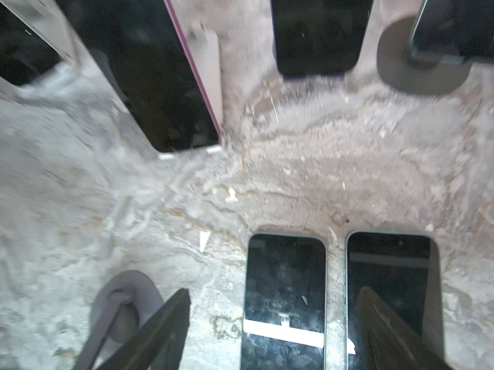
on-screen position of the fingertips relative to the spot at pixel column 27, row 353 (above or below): above
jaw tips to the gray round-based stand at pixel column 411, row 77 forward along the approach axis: 15.4 centimeters
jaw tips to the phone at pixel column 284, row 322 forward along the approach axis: 4.7 centimeters
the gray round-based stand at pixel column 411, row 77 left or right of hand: right
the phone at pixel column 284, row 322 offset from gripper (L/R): right: 1.2 centimeters
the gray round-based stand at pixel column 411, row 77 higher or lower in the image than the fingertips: higher
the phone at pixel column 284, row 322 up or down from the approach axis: down
